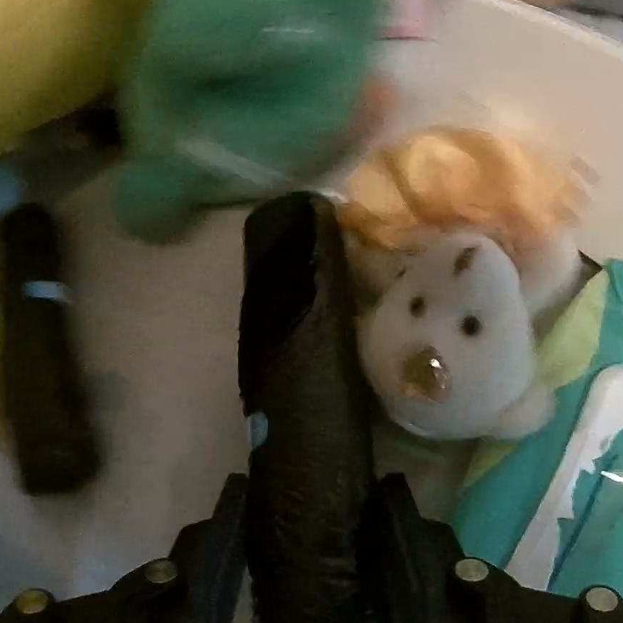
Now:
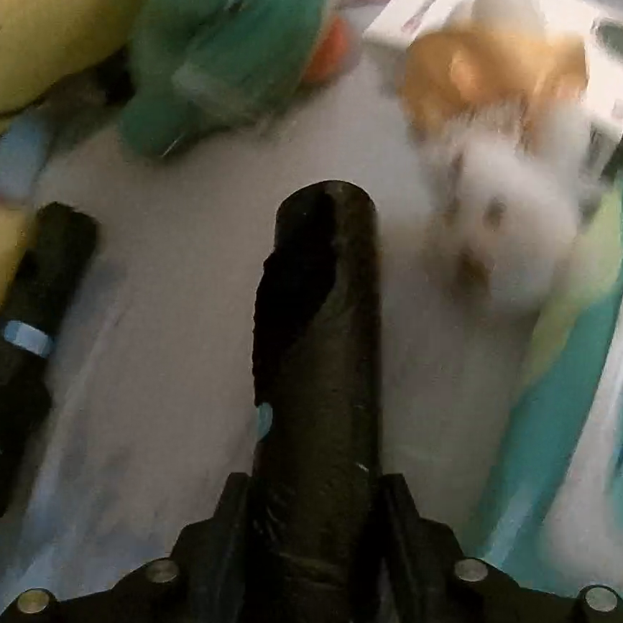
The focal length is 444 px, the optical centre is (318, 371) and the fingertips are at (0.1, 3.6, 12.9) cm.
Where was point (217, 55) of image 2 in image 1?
[232, 120]
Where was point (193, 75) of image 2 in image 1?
[202, 141]
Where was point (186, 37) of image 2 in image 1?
[194, 95]
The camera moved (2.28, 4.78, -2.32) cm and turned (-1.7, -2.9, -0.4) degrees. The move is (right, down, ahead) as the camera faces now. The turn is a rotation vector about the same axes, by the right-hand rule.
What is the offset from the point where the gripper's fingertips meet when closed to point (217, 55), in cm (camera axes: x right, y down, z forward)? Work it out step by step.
In image 1: (232, 120)
Lens distortion: too large to triangulate
Depth by eye ≈ 15.1 cm
Right of the camera ≈ -4.3 cm
Down from the camera ≈ -13.5 cm
Offset = (right, down, depth) - fingertips = (-4.3, -13.5, 15.1) - (0.1, 3.6, 12.9) = (-4.4, -17.1, 2.2) cm
Between the fingers? no
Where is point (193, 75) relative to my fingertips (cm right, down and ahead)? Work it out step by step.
In image 1: (202, 141)
Lens distortion: too large to triangulate
Depth by eye ≈ 16.1 cm
Right of the camera ≈ -5.6 cm
Down from the camera ≈ -13.3 cm
Offset = (right, down, depth) - fingertips = (-5.6, -13.3, 16.1) - (0.1, 3.6, 12.9) = (-5.7, -16.9, 3.2) cm
Between the fingers? no
